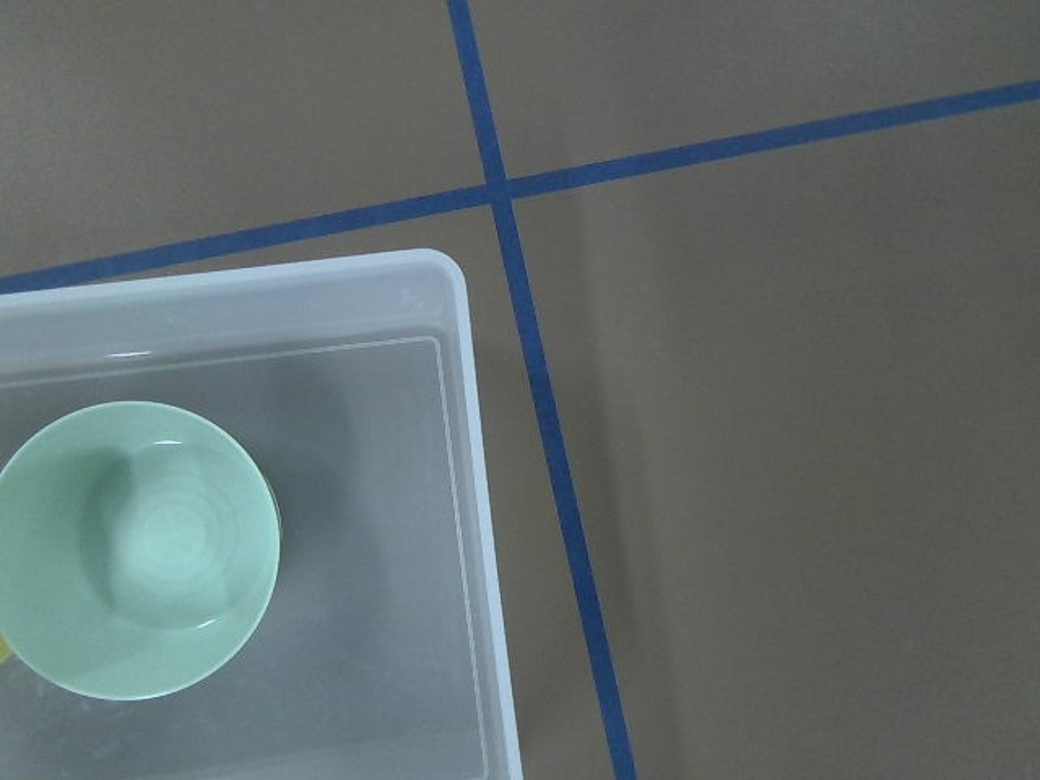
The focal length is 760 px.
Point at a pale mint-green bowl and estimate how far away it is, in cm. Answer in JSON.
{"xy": [138, 515], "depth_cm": 34.5}
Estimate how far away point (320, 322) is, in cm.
32.6
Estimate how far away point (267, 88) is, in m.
0.36
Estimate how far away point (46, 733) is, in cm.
33.8
